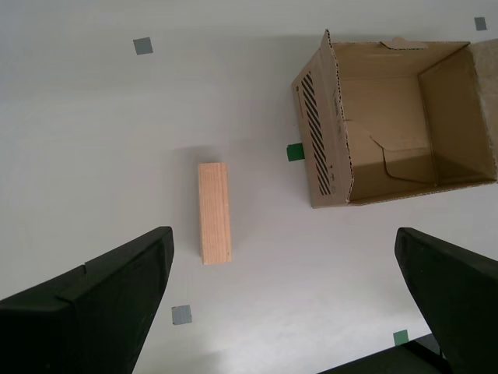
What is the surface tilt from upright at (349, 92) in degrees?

87 degrees

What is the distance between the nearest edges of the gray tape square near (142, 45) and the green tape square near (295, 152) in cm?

23.9 centimeters

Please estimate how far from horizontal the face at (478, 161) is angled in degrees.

89 degrees

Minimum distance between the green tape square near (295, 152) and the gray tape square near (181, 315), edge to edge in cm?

25.4 centimeters

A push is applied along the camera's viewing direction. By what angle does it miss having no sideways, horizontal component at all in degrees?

12 degrees

